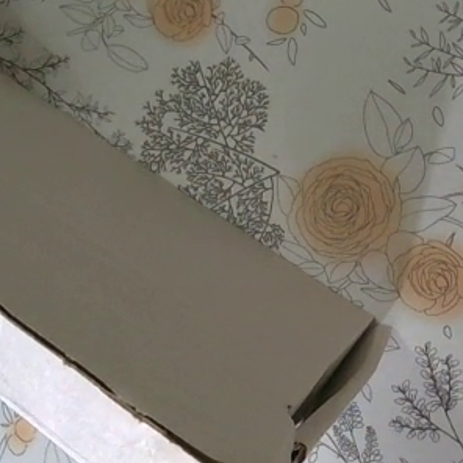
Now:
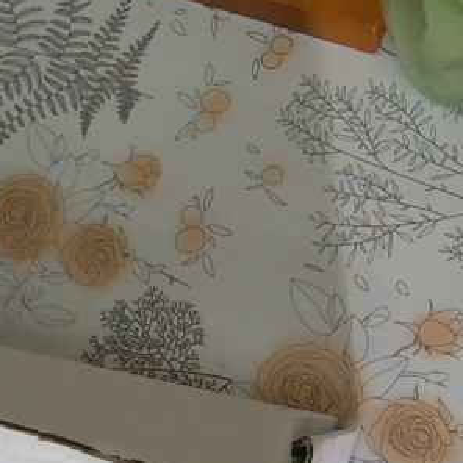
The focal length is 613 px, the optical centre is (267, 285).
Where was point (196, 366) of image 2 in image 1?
[249, 149]
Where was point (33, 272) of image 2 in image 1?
[118, 8]
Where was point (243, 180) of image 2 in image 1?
out of view
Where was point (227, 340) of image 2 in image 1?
[287, 132]
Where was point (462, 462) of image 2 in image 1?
out of view
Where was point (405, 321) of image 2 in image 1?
out of view
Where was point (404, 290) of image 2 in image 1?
out of view
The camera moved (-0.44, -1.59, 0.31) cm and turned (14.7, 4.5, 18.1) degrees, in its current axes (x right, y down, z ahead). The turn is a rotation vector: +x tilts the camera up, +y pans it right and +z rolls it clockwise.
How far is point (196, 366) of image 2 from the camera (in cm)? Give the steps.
In image 1: (249, 149)
Lens distortion: small
With the camera's turn undone = (249, 149) rotated by (-14.7, -4.5, -18.1) degrees = (186, 325)
Parallax in y = 325 - 366 = -41 px
Pixels from centre = 325 - 285 = 40 px
Depth = (focal length * move down - pixels from centre * move ahead) / parallax = (613 * (-1.59) - 40 * 0.31) / (-41) = (-974.67 - 12.4) / (-41) = -987.07 / (-41) = 24.1 cm
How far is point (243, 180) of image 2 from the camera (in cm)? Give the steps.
In image 1: out of view, so can't triangulate
Depth by eye ≈ 25.1 cm
